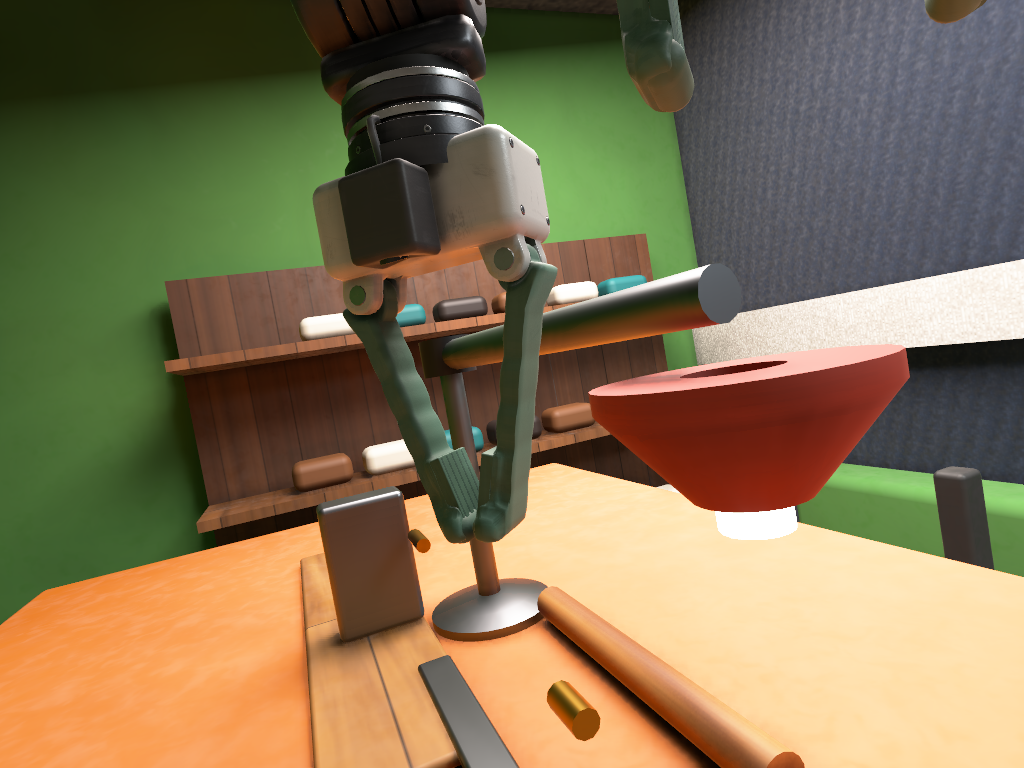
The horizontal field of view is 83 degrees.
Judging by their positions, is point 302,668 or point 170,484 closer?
point 302,668

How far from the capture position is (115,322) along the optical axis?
188.0 centimetres

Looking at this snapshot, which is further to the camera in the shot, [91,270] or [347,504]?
[91,270]

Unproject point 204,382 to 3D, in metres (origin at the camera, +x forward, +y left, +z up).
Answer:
(1.852, 0.979, 0.005)

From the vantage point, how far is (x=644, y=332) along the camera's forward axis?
0.39 meters

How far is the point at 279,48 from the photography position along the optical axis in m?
2.08

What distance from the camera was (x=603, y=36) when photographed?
8.390 feet

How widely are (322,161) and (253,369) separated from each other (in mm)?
809

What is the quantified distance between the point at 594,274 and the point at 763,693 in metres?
2.02

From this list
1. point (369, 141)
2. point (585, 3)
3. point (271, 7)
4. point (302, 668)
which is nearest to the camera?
point (369, 141)

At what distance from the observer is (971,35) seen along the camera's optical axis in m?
1.56

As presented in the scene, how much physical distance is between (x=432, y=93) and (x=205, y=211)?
2.07 m

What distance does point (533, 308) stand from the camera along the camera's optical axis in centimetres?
24.9

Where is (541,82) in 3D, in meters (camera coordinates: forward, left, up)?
(2.444, -0.124, 1.267)

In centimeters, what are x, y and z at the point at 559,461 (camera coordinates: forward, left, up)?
(229.1, -18.7, -30.5)

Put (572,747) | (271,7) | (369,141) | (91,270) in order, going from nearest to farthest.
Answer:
(369,141) → (572,747) → (91,270) → (271,7)

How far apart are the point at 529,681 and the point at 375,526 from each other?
249 mm

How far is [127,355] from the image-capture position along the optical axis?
1890 mm

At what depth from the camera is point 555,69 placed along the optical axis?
2.47 metres

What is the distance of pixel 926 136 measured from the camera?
1.71 metres

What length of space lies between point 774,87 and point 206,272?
7.042ft

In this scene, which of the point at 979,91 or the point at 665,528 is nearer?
the point at 665,528

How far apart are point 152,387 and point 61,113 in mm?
904
